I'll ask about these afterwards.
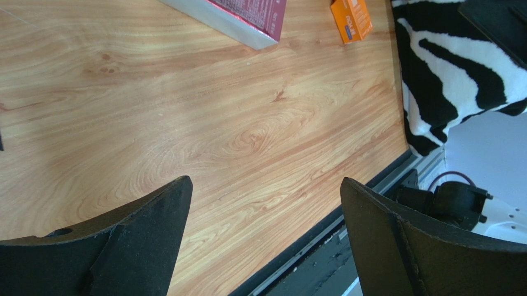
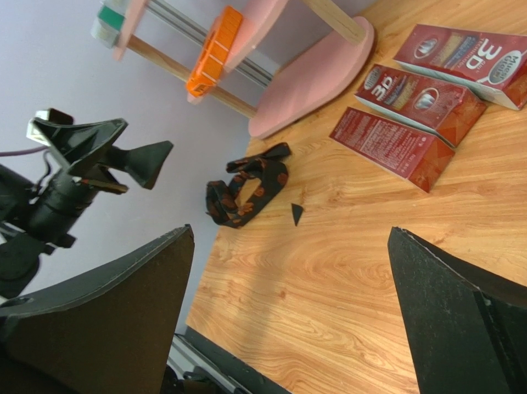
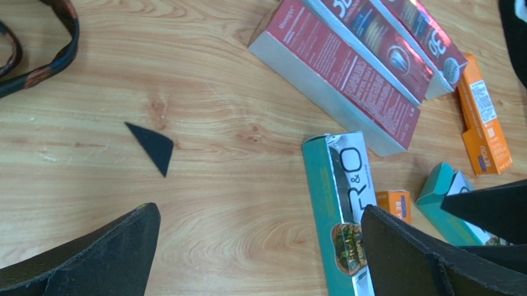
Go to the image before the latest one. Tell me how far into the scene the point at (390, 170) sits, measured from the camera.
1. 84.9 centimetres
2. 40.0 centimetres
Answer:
2.
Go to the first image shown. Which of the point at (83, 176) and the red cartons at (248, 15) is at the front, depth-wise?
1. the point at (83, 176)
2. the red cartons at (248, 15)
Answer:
1.
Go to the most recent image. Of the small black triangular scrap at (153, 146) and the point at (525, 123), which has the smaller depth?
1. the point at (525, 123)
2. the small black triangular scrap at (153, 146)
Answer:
2.
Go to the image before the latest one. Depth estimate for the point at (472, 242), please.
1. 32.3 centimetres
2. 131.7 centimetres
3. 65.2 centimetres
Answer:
1.
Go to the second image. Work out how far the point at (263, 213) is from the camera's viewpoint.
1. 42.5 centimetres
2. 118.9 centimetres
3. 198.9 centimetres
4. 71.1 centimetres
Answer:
4.
